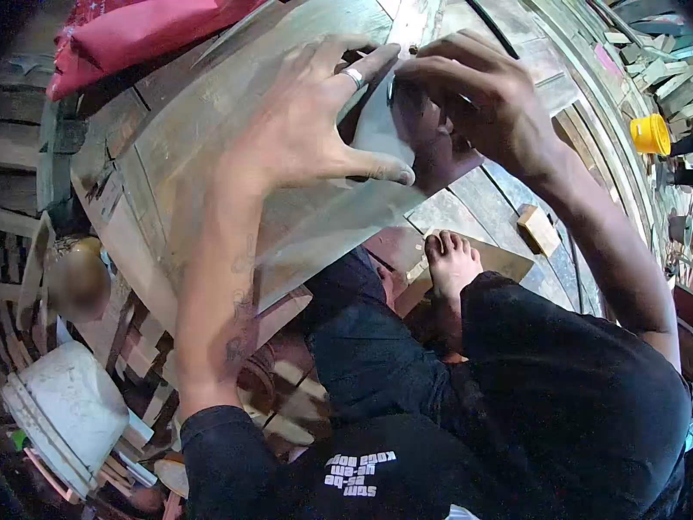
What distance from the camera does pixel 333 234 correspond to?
25.4 cm

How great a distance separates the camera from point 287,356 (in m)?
1.05

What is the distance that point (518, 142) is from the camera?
14.0 cm

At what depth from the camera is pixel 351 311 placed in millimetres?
422

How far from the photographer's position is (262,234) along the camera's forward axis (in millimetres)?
241

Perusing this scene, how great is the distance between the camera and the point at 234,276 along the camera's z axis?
0.20m

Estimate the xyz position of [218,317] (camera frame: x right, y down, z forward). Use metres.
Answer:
(-0.109, 0.048, 0.204)

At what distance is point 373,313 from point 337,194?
0.763 ft

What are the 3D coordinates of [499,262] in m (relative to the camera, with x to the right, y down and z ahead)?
(0.357, 0.005, 0.552)

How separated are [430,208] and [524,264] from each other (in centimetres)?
49.3

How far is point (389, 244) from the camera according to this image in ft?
3.15

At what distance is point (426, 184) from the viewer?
0.24 metres

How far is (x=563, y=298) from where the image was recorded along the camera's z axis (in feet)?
3.31

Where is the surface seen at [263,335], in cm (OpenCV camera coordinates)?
(-9.8, 8.8, 29.4)
